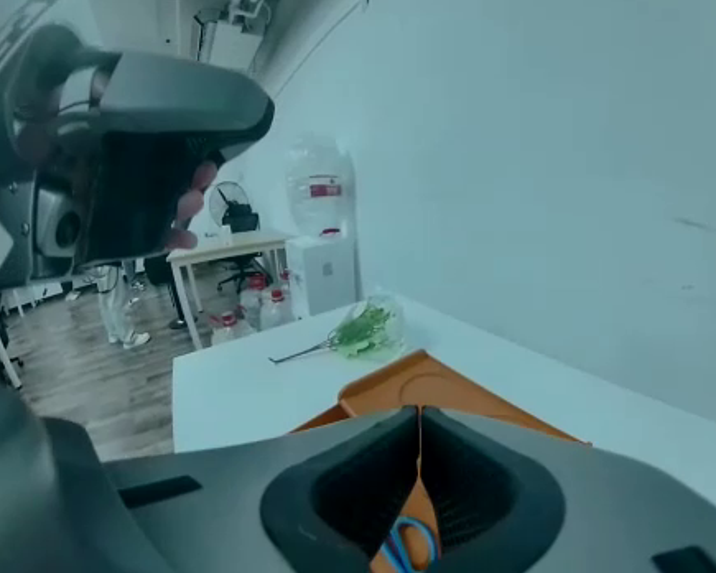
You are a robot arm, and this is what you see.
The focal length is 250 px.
Input: 60 cm: is pixel (x=402, y=63) farther than that from the camera? (yes/no)
Output: yes
Input: 120 cm: is pixel (x=278, y=183) farther than that from the camera? (yes/no)
Output: yes
Input: 110 cm: is pixel (x=516, y=293) farther than that from the camera? (yes/no)
Output: no
Input: 100 cm: is pixel (x=599, y=290) farther than that from the camera? (yes/no)
Output: no
